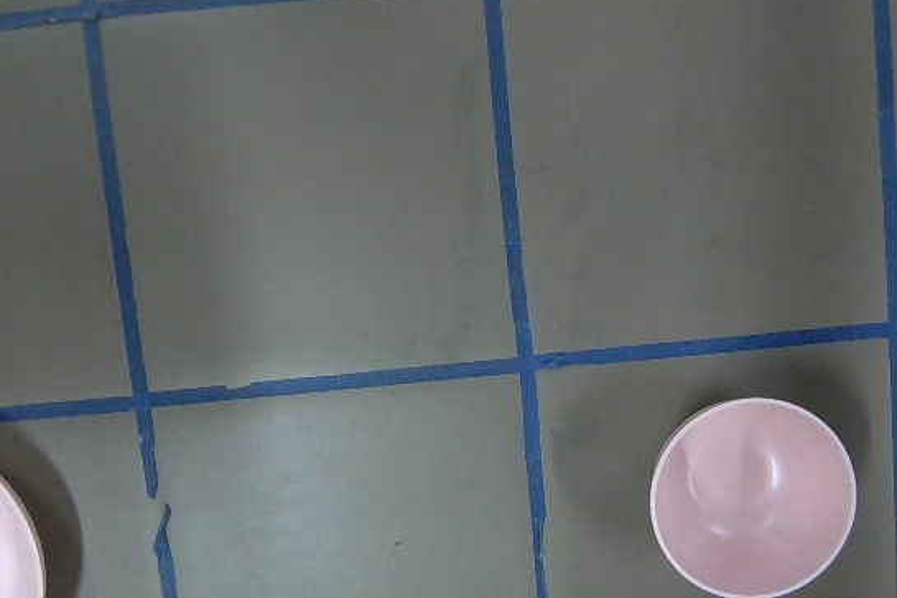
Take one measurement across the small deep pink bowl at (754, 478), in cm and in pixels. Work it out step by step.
Physical size: about 11.7 cm
Edges: (650, 499), (855, 499)
Size in the image = 855 - 650 = 205 px
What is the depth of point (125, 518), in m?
0.488
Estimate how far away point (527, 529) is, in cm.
49.5
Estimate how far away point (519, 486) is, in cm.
49.1
